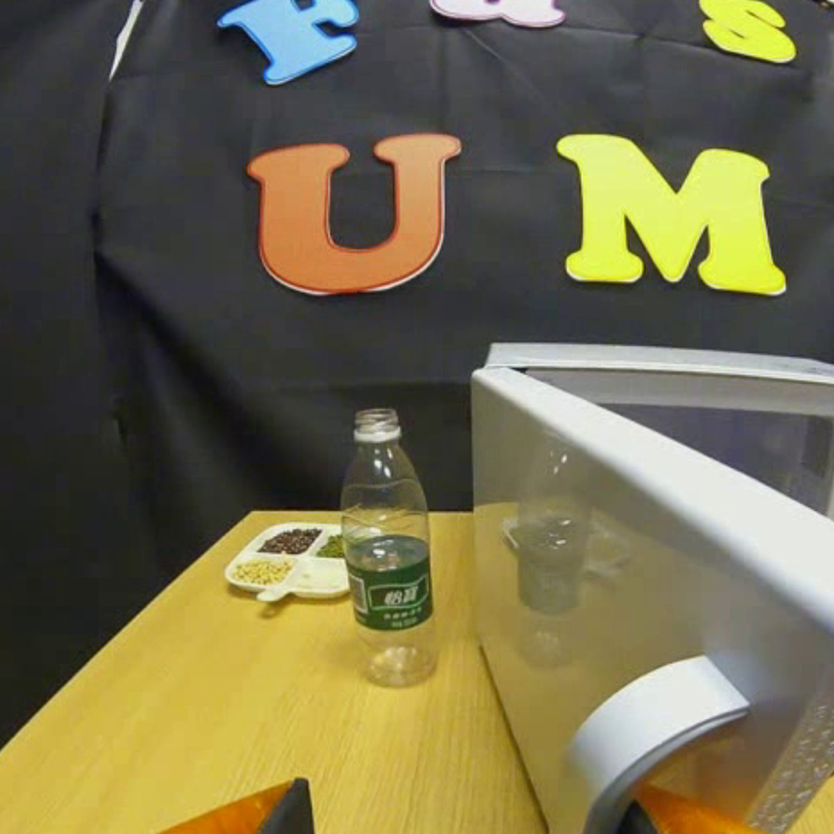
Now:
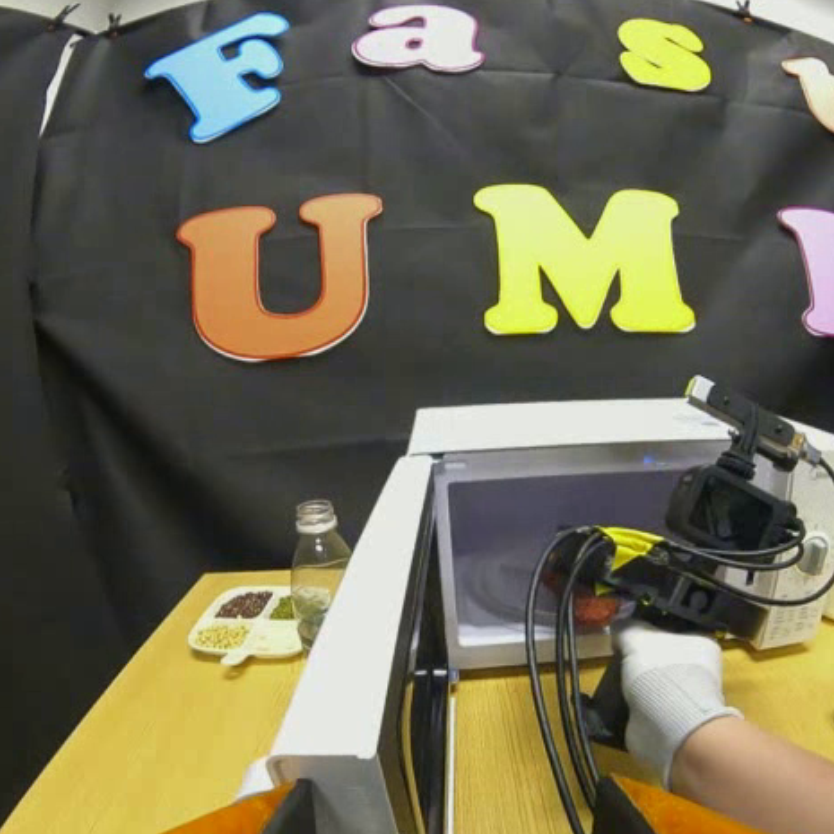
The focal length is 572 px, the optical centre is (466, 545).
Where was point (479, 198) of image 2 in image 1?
[563, 145]
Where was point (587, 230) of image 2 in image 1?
[675, 184]
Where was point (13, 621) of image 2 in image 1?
[44, 553]
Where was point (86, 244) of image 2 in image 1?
[153, 177]
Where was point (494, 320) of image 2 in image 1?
[576, 266]
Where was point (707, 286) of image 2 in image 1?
[797, 251]
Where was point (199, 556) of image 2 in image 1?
[248, 491]
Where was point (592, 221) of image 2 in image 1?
[680, 175]
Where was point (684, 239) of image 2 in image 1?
[774, 202]
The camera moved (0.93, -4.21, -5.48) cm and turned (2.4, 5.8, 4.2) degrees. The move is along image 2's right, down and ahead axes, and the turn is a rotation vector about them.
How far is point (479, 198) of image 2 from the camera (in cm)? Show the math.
In image 1: (563, 145)
Lens distortion: too large to triangulate
Estimated depth ≈ 73.2 cm
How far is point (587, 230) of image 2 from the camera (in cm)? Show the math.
In image 1: (675, 184)
Lens distortion: too large to triangulate
Estimated depth ≈ 76.8 cm
